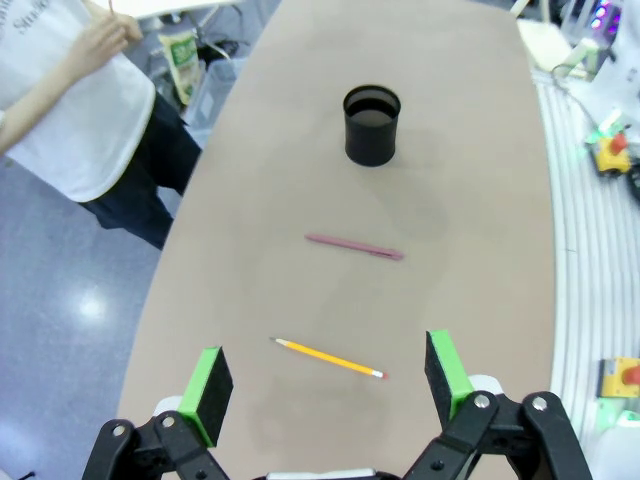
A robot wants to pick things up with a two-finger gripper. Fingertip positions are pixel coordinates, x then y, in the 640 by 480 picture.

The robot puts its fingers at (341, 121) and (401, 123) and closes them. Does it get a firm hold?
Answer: Yes

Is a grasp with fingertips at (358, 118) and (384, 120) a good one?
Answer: No

